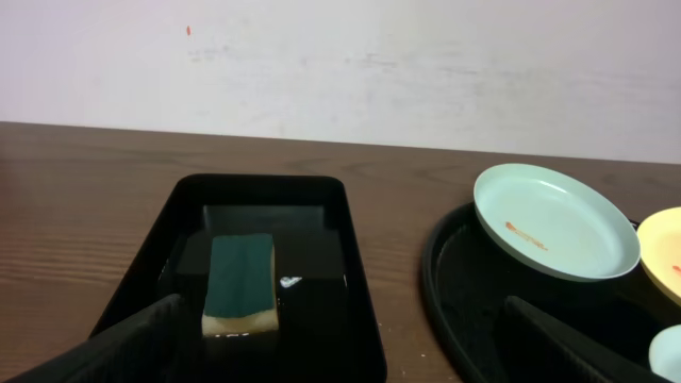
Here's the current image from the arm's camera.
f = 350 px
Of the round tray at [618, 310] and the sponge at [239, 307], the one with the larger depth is the round tray.
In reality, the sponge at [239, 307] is 0.053 m wide.
